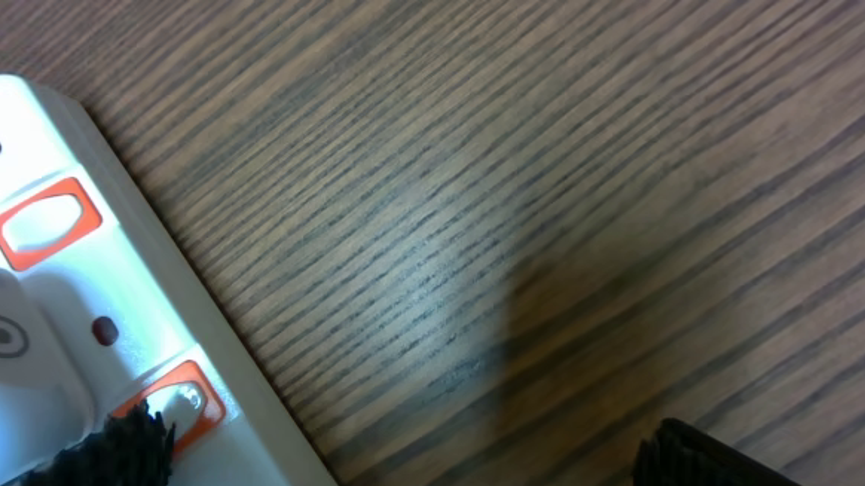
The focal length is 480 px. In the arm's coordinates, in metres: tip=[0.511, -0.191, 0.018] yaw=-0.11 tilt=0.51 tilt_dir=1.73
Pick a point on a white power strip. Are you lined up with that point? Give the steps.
White power strip: pixel (54, 222)
Where the gripper would land: (432, 412)
Error right in the picture: about -0.087 m
Error up in the picture: about 0.045 m
Picture right, in the arm's axes = (cos(yaw), sin(yaw)) = (cos(-0.11), sin(-0.11)) = (0.994, -0.110)
Picture up, in the arm's axes = (-sin(yaw), cos(yaw)) = (0.110, 0.994)
Move = error right * picture right + error up * picture up = -0.087 * (0.994, -0.110) + 0.045 * (0.110, 0.994) = (-0.082, 0.054) m
New position = tip + move = (0.511, -0.191) + (-0.082, 0.054) = (0.429, -0.137) m
Length of the move = sqrt((-0.082)^2 + 0.054^2) = 0.098 m
Lined up (within 0.02 m)? 0.098 >= 0.02, so no
